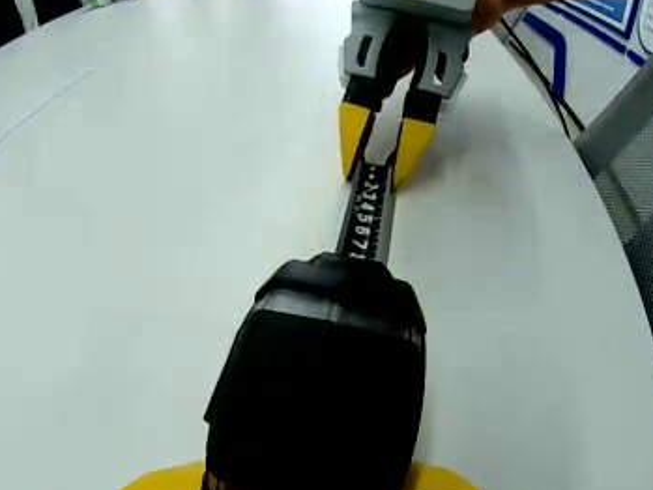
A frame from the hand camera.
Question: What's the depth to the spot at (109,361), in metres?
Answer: It's 0.154m away.

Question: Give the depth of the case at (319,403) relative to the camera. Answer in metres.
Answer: That's 0.068m.

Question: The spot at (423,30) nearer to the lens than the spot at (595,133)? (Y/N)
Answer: Y.

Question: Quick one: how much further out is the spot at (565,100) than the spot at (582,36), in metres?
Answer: by 0.361m

